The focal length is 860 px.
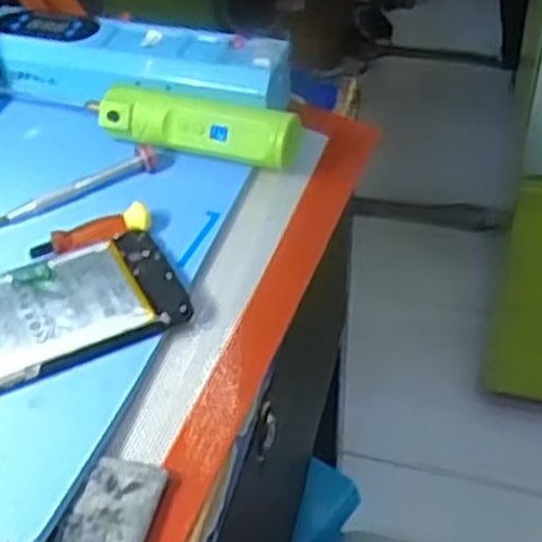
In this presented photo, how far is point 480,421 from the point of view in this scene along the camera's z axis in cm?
137.8

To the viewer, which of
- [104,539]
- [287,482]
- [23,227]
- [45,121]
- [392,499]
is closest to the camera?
[104,539]

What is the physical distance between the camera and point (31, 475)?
359 millimetres

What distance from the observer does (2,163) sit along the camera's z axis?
1.751ft

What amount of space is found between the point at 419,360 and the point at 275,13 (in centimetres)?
91.5

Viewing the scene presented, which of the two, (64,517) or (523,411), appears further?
(523,411)

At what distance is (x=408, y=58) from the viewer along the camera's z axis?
7.137ft

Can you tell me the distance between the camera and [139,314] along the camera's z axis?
0.42 metres

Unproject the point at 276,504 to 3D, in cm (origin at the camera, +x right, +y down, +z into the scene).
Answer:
(0.4, 16.9, 63.0)

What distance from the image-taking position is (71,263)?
442 mm

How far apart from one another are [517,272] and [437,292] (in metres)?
0.49

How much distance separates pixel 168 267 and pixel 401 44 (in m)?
1.90

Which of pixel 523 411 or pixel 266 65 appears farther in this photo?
pixel 523 411

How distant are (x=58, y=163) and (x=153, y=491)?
0.763 feet

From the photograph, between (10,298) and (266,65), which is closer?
(10,298)

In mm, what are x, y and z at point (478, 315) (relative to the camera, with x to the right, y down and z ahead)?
(376, 81, 1590)

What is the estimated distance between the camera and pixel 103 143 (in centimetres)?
51.9

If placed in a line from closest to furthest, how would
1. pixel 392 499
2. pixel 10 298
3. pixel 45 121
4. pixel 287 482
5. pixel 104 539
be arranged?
1. pixel 104 539
2. pixel 10 298
3. pixel 45 121
4. pixel 287 482
5. pixel 392 499

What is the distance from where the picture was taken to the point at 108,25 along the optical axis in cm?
55.1

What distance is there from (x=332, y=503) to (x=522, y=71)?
167.9 cm

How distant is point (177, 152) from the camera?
0.52 meters

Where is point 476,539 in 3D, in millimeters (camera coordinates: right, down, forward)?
(297, 388, 1283)

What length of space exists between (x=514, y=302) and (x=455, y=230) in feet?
1.74
